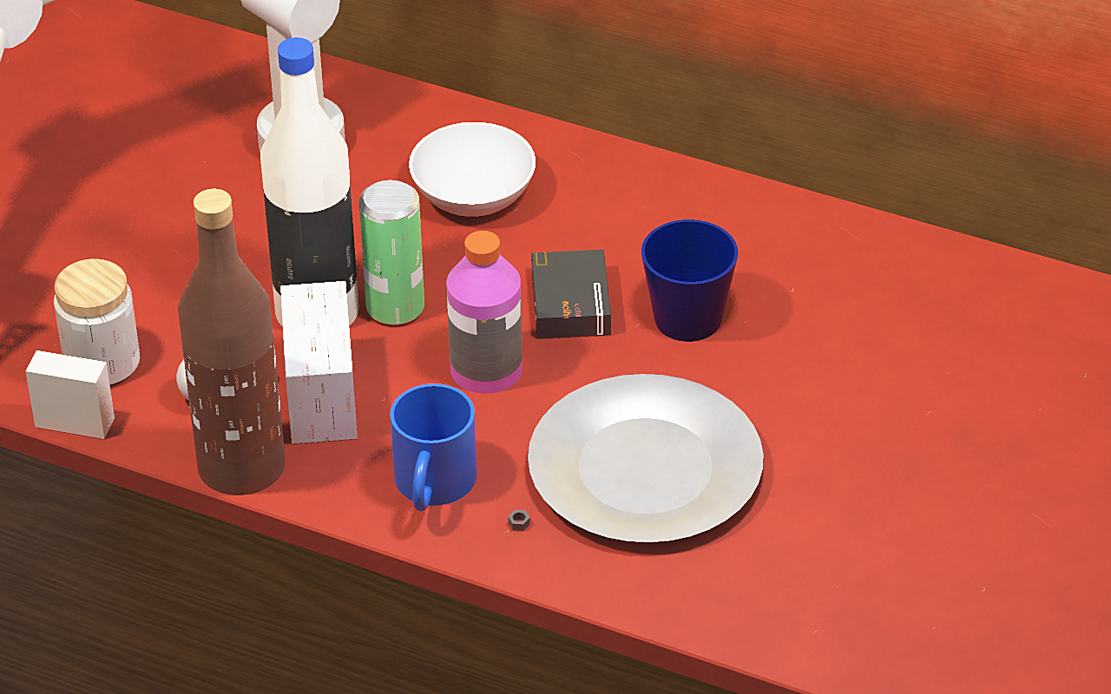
### Hey, which is nearer the camera, the bowl at (x=472, y=167) or the bottle at (x=229, y=360)?
A: the bottle
B: the bowl
A

### How far off is the spot at (x=153, y=683) from the bottle at (x=229, y=360)?
A: 2.00m
B: 1.13m
B

### Which is closer: the spot at (x=813, y=35), the spot at (x=153, y=683)?
A: the spot at (x=813, y=35)
B: the spot at (x=153, y=683)
A

### Distance of the spot at (x=605, y=405) relative to the bowl at (x=472, y=167)?
A: 0.23m
B: 0.35m
B

### Give me the range from the camera to the box at (x=318, y=362).
A: 4.58m
B: 2.74m
B

### Find the distance between the spot at (x=345, y=342) and the camera.
A: 4.75m
B: 2.76m
B

### what is distance of the spot at (x=686, y=356) to the camera
A: 1.43m
B: 4.04m
C: 2.02m
D: 2.86m
D

### camera to the spot at (x=605, y=405) distance pls
A: 0.73m
B: 1.43m
C: 2.80m
C

